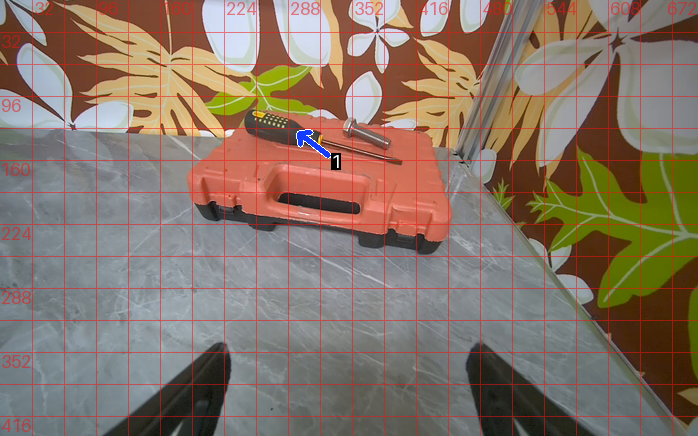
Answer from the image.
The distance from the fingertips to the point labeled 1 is 24.3 centimetres.
